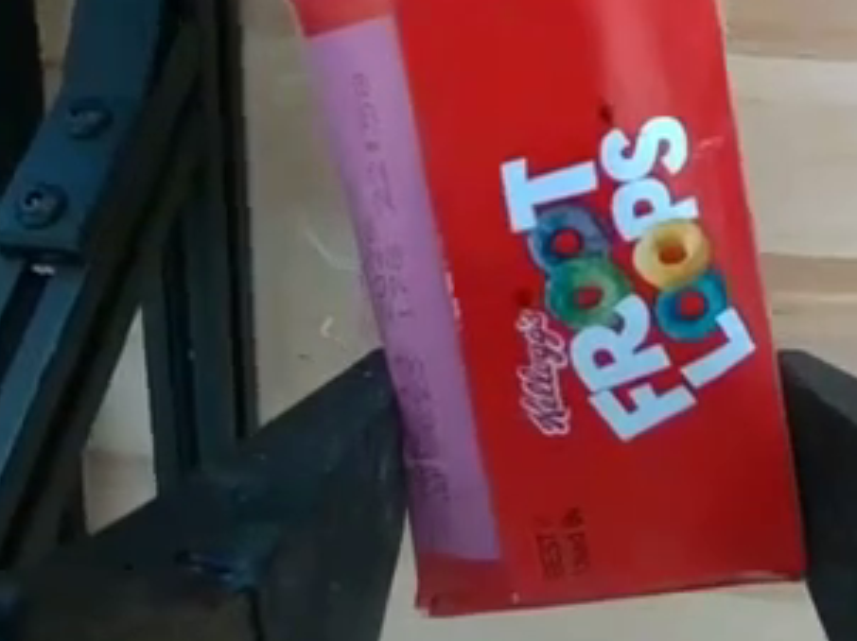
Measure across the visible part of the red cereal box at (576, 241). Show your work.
Real size: about 3.6 cm
Opposite edges: (365, 277), (748, 213)
Size in pixels = sqrt((748 - 365)^2 + (277 - 213)^2) = 388 px
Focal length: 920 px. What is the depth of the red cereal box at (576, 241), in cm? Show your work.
Depth = focal length * real size / size in pixels = 920 * 3.6 / 388 = 8.5 cm
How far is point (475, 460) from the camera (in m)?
0.09
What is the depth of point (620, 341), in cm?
8.6
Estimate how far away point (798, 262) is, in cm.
20.8
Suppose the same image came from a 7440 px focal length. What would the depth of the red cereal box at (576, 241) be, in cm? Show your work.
Depth = focal length * real size / size in pixels = 7440 * 3.6 / 388 = 69.0 cm
